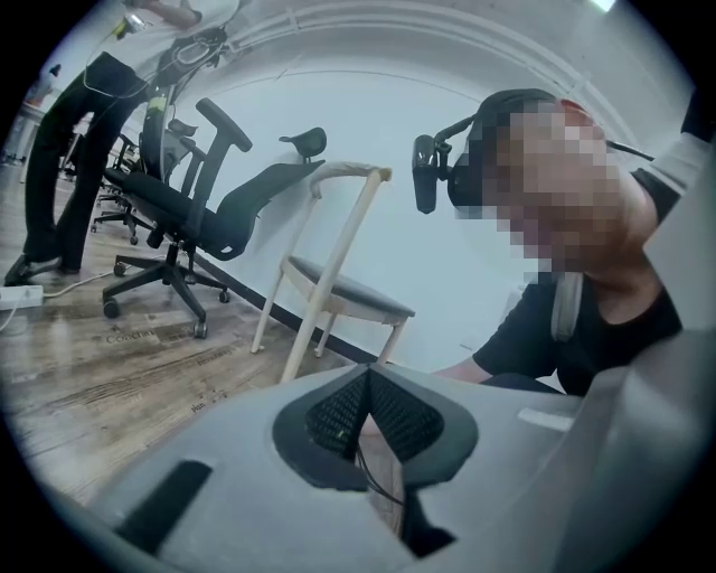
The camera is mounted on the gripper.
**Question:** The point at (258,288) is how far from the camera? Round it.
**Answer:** approx. 100 centimetres

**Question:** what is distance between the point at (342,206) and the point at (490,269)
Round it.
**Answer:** approx. 95 centimetres

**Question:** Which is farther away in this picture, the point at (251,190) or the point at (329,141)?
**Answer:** the point at (329,141)

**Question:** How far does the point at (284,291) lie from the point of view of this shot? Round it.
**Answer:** approx. 98 centimetres

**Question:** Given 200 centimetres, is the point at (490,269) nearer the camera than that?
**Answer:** yes

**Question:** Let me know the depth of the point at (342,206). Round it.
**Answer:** approx. 95 centimetres

